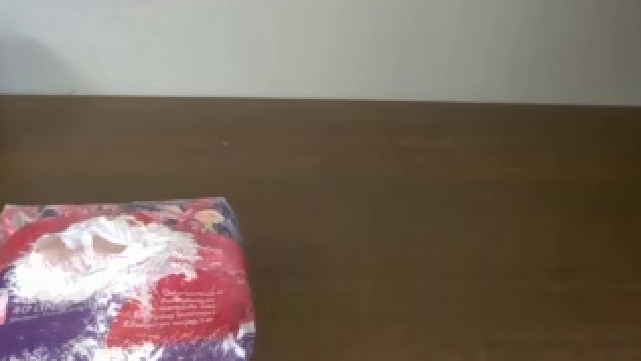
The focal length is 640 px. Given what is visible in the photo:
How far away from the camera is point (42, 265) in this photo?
0.29 meters

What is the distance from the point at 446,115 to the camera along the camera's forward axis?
62.7 cm

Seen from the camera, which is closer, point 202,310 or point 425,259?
point 202,310

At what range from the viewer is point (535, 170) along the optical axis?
0.54 meters

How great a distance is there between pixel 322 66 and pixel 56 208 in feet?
1.12

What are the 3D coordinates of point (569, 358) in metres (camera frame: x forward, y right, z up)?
(0.351, 0.132, -0.095)

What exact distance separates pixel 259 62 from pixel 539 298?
34.3 centimetres

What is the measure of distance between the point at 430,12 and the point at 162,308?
429 millimetres

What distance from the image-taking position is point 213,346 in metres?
0.27

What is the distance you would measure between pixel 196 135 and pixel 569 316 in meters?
0.33

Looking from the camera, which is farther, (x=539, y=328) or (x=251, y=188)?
(x=251, y=188)

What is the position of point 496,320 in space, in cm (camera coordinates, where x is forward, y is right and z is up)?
(37.3, 9.9, -8.0)

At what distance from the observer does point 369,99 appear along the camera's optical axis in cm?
64.5

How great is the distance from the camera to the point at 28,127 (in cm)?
54.3

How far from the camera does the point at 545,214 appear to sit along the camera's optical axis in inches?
18.94

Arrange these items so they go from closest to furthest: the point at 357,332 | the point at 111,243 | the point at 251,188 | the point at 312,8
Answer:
the point at 111,243
the point at 357,332
the point at 251,188
the point at 312,8

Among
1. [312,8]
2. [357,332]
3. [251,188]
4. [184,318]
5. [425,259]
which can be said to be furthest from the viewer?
[312,8]

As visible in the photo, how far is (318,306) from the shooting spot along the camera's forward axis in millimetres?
370

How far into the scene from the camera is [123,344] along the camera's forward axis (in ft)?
0.85

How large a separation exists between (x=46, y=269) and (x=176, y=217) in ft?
0.24

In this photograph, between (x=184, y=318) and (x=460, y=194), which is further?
(x=460, y=194)

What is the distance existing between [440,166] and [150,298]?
31.5 centimetres

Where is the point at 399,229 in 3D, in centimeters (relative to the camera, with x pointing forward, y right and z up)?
(44.7, 5.4, -3.4)
